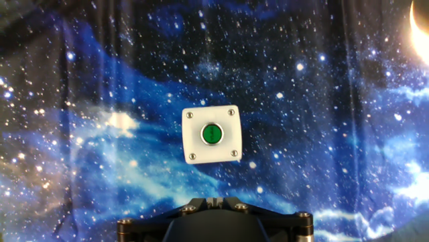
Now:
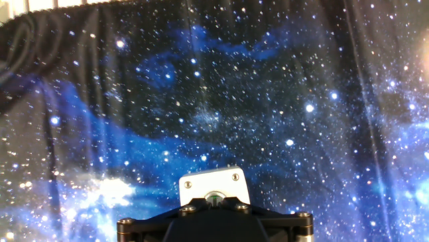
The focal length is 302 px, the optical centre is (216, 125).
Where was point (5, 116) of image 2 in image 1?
[24, 48]
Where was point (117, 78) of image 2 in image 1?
[131, 24]
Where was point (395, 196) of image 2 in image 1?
[366, 149]
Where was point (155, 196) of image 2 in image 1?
[157, 132]
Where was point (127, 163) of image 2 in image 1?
[133, 100]
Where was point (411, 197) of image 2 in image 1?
[379, 152]
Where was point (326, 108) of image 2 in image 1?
[314, 68]
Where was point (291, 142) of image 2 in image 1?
[280, 95]
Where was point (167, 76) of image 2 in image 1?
[176, 26]
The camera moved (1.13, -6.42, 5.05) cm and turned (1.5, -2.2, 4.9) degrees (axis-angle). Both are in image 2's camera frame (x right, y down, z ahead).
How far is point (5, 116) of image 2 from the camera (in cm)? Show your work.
In image 1: (24, 48)
Lens distortion: small
With the camera's turn undone = (24, 48) rotated by (-1.5, 2.2, -4.9) degrees = (36, 74)
Shift in y = 74 - 116 = -42 px
Pixels from centre = 74 - 125 = -51 px
Depth = (focal length * move down - pixels from centre * move ahead) / shift = (302 * (-6.42) - (-51) * 5.05) / (-42) = (-1938.84 - (-257.55)) / (-42) = -1681.29 / (-42) = 40.0 cm
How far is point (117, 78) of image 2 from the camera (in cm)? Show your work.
In image 1: (131, 24)
Lens distortion: small
With the camera's turn undone = (131, 24) rotated by (-1.5, 2.2, -4.9) degrees = (136, 41)
Shift in y = 41 - 78 = -37 px
Pixels from centre = 41 - 125 = -84 px
Depth = (focal length * move down - pixels from centre * move ahead) / shift = (302 * (-6.42) - (-84) * 5.05) / (-37) = (-1938.84 - (-424.2)) / (-37) = -1514.64 / (-37) = 40.9 cm
